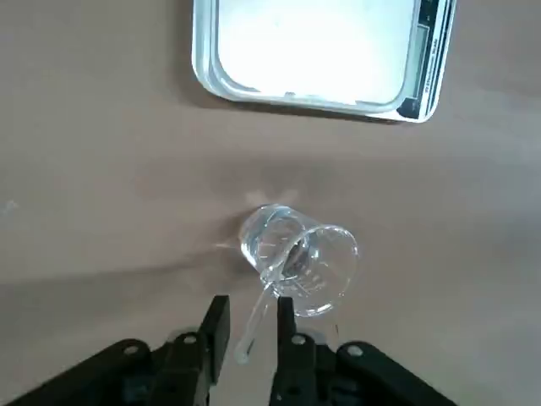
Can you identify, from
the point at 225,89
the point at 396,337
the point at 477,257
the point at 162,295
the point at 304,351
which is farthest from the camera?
the point at 477,257

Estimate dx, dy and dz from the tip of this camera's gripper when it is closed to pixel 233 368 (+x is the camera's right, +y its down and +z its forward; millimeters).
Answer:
(-23, 83, 115)

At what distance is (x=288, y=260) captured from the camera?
0.24 meters

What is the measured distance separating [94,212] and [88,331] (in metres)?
0.08

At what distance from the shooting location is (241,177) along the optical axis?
0.775ft

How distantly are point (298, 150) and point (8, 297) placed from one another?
21.0cm

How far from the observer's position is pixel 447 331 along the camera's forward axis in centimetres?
38.4

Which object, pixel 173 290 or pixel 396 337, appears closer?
pixel 173 290

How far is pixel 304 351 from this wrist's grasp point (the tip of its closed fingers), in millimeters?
58

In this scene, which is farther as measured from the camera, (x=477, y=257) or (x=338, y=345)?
(x=477, y=257)

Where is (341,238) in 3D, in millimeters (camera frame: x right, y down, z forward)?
(50, 22, 238)

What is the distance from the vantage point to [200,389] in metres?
0.10

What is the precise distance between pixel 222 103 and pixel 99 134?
7.9cm

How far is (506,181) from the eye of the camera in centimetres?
36.8

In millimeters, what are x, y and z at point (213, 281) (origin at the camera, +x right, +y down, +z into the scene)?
(-44, 55, 246)

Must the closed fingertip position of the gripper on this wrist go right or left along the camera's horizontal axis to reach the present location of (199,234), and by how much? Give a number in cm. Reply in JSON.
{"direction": "left", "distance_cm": 4.3}

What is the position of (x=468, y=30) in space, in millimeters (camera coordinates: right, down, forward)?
(179, -162, 296)

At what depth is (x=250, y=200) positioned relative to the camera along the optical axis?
0.24m

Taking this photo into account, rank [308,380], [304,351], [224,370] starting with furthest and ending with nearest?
[224,370], [304,351], [308,380]

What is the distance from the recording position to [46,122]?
18.2cm

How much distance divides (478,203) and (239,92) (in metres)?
0.30

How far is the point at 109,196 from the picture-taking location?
0.668 ft

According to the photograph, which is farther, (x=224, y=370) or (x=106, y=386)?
(x=224, y=370)

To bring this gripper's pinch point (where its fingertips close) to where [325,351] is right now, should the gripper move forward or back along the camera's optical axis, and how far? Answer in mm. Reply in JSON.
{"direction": "back", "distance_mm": 45}

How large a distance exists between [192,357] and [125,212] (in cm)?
13.7

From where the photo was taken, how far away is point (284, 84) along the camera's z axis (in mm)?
198

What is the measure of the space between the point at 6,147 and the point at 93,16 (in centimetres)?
8.6
